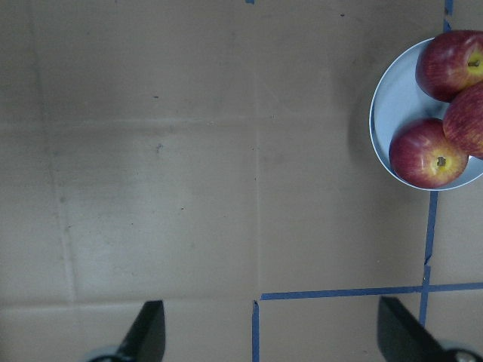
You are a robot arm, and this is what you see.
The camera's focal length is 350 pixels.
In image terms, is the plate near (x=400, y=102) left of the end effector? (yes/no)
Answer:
no
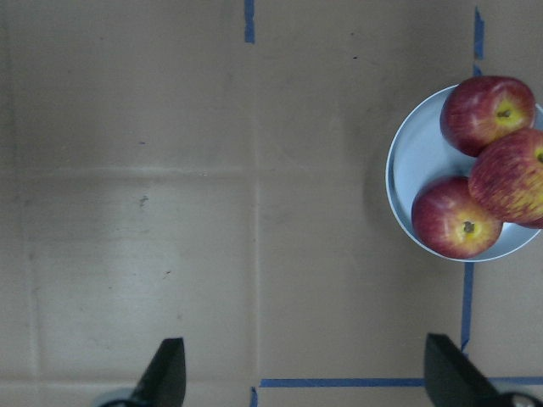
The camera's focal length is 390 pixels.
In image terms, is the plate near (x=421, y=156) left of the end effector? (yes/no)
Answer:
no
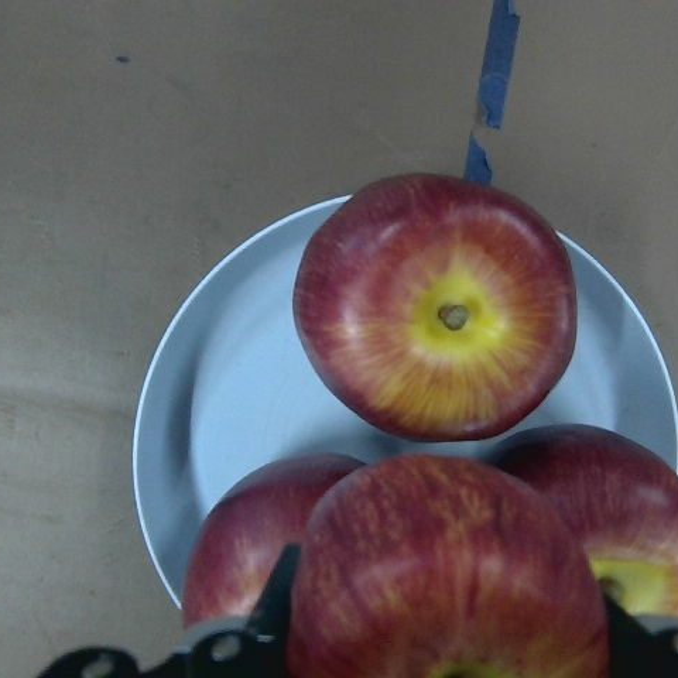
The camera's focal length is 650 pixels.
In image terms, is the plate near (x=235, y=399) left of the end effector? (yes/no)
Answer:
yes
